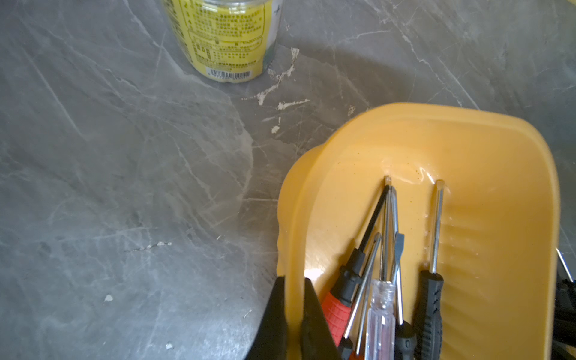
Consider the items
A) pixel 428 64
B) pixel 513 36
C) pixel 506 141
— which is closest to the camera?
pixel 506 141

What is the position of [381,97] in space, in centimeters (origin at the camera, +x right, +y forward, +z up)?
(8.7, 19.1, 6.9)

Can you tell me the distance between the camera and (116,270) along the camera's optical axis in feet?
0.423

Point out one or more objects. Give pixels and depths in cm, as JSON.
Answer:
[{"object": "yellow-labelled can", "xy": [224, 37], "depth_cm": 11.0}]

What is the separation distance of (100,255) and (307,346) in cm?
14.1

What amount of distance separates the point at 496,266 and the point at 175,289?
231 millimetres

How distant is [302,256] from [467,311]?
18.0cm

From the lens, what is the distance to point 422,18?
21.6cm

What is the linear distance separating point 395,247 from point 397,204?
3.3 centimetres

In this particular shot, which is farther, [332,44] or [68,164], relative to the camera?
[332,44]

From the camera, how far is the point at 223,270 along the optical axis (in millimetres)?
145

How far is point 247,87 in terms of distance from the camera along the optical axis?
0.160 metres

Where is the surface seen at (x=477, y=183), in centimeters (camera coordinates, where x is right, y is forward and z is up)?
(14.8, 15.8, -0.6)

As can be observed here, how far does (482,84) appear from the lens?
0.749 feet

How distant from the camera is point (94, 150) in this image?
0.131 m

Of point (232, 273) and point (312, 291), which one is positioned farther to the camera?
point (232, 273)

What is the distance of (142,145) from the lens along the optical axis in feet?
0.455

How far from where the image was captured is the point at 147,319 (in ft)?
0.430
